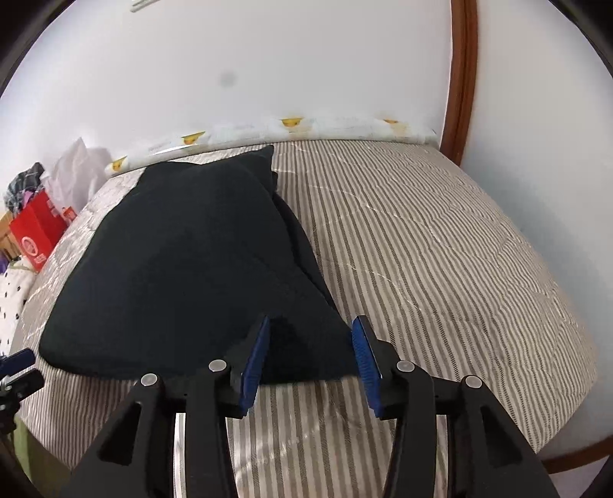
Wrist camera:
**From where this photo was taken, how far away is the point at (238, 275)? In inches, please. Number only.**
6.5

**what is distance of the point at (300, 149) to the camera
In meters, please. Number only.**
0.443

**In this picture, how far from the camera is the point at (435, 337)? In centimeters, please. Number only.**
17.5

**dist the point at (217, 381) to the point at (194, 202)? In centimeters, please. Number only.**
17.7

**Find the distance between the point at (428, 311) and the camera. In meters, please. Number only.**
0.192

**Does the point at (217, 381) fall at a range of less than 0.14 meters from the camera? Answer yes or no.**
yes

